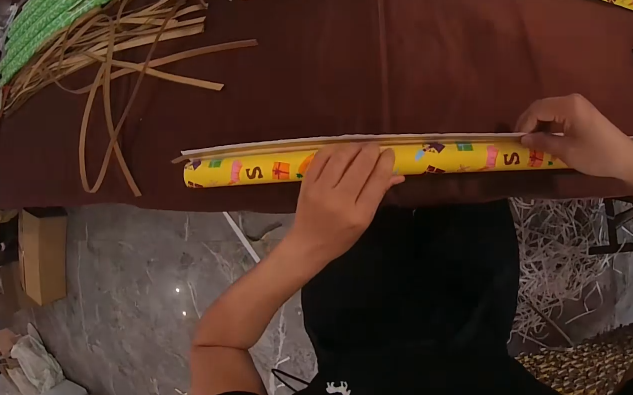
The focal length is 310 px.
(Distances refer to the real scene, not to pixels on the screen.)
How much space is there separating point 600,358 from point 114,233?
2.005 meters

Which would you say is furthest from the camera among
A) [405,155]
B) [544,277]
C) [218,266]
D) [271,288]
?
[218,266]

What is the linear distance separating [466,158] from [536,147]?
7.4 cm

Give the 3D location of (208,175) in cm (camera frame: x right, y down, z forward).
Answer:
(-12.1, -2.3, 32.8)

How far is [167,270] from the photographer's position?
127.8cm

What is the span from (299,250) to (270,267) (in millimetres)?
44

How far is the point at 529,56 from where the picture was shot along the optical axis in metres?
0.273

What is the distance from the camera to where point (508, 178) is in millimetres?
282

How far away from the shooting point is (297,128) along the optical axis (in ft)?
1.066

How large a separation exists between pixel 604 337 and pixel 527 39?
83.1 cm

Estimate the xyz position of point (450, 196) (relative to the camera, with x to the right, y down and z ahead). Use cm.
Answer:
(14.2, -0.1, 30.4)

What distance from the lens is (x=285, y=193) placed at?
13.02 inches

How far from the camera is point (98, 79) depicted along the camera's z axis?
0.378 metres

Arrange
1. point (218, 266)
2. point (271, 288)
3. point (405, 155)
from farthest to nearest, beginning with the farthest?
point (218, 266), point (271, 288), point (405, 155)

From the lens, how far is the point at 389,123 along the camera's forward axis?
309 millimetres

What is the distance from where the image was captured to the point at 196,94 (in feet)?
1.156

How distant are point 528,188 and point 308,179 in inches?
9.52

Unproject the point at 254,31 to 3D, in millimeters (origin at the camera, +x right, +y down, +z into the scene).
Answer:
(-82, -204, 336)

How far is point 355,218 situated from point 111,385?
2387 millimetres

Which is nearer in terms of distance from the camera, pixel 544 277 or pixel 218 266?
pixel 544 277

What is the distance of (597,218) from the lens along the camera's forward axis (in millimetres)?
857
